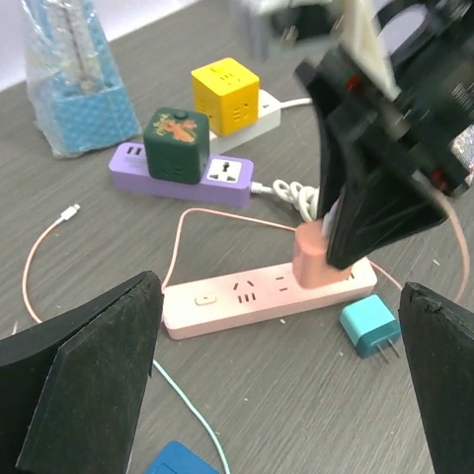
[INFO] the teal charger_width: 2 inches
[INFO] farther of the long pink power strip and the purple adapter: The purple adapter
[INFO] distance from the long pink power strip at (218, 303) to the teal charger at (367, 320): 5 inches
